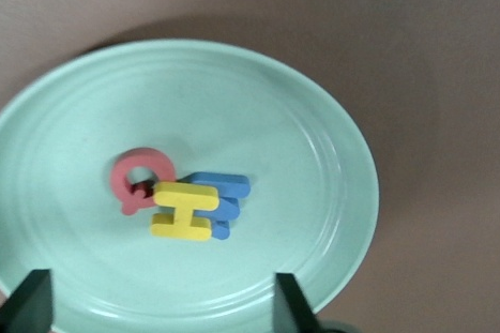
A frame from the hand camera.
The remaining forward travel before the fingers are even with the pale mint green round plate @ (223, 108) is 38mm.
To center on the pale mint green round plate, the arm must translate right.
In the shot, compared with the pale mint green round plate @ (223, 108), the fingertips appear lower.
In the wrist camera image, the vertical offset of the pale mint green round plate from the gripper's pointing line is 74mm up.
